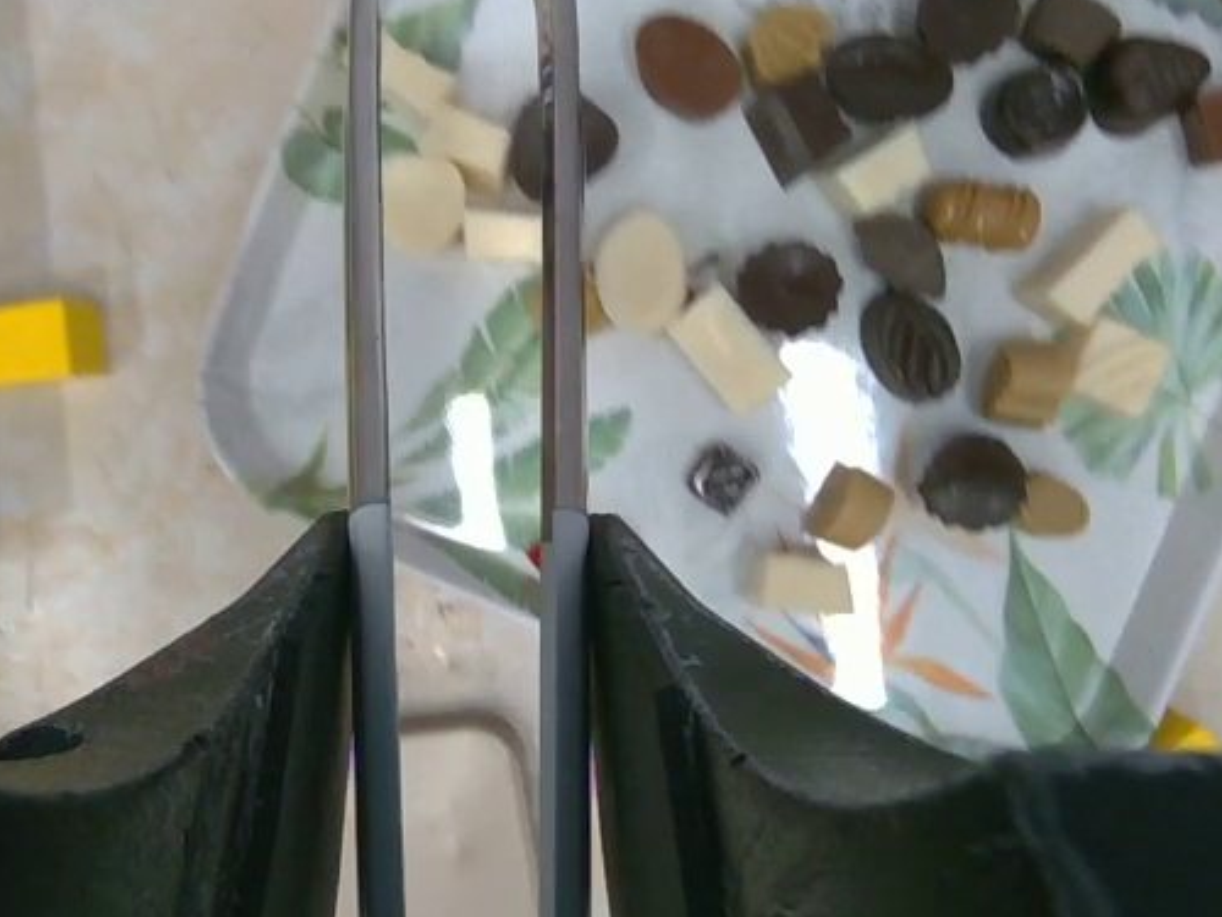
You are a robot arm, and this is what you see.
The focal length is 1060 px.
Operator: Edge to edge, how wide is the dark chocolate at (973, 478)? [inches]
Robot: 1.1 in
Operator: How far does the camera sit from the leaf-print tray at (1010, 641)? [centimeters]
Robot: 32.2 cm
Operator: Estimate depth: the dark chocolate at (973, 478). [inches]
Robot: 11.8 in
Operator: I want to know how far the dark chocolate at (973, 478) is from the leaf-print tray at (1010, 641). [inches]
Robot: 2.4 in
